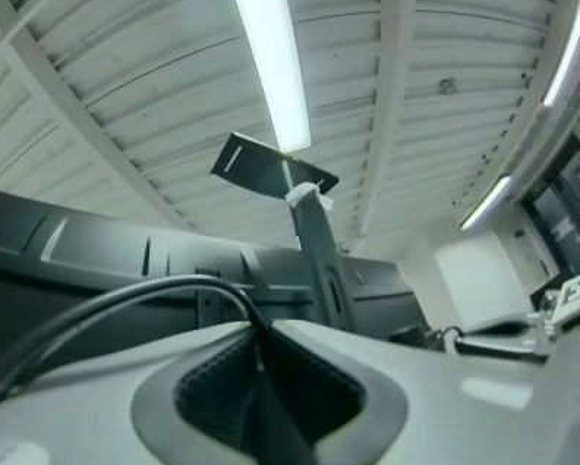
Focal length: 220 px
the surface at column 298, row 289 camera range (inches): 14.4
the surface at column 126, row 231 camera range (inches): 10.1
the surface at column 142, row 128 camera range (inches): 46.6
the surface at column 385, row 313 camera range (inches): 19.2
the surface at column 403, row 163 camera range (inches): 86.0
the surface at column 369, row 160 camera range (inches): 76.0
